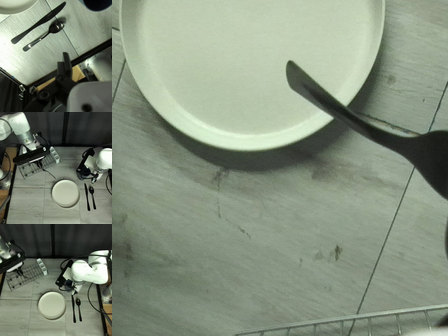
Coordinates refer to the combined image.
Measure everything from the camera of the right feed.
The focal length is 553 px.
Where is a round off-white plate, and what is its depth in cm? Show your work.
Location: (253, 22)
Opposite edges: (122, 41), (380, 41)
Span in pixels = 380 − 122 = 258 px
Actual span ≈ 24.8 cm
Depth = focal length × actual span ÷ span in pixels = 553 × 24.8 ÷ 258 = 53.2 cm
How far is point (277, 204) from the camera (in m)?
0.552
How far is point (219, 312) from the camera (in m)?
0.571
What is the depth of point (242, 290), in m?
0.565
